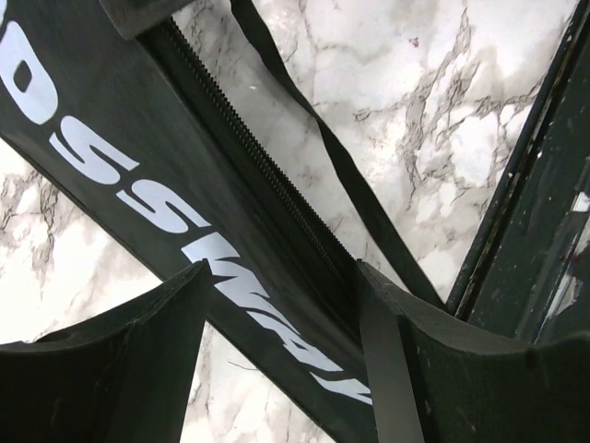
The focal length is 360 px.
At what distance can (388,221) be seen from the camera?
28.0 cm

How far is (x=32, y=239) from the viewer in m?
0.257

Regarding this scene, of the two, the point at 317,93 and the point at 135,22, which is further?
the point at 317,93

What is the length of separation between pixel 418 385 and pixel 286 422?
0.245 m

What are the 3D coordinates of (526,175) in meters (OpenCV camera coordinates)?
(0.185, -0.040, 0.289)

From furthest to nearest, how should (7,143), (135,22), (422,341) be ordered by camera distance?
1. (7,143)
2. (135,22)
3. (422,341)

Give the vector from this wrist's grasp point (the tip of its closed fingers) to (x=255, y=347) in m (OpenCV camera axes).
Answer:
(-0.024, 0.069, 0.110)

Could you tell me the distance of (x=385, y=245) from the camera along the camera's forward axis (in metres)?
0.281

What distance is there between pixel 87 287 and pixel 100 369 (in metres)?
0.228

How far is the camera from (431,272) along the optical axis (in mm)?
286

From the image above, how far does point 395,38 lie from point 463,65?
2.26 inches

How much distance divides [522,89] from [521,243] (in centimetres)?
12.3

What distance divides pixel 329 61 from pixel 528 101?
162 millimetres

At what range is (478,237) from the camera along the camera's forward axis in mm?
288

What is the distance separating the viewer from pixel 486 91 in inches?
11.01

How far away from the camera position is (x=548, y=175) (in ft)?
0.951

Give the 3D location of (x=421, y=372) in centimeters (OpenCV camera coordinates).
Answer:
(2.5, 3.0, 7.3)

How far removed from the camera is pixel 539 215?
29.2 cm

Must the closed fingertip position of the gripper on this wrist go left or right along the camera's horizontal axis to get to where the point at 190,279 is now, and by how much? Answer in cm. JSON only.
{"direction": "left", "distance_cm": 3.1}

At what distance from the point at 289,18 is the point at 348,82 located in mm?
63

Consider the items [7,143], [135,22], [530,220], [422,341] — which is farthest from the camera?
[530,220]

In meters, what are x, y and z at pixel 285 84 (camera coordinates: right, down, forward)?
(-0.009, -0.104, 0.265)

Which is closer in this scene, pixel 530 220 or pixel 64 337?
pixel 64 337

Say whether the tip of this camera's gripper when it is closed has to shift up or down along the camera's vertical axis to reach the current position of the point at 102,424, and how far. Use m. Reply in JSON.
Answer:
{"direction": "down", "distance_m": 0.020}

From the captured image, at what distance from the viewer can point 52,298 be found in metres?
0.261

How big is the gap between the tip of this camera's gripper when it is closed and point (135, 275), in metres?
0.163

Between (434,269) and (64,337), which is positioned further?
(434,269)
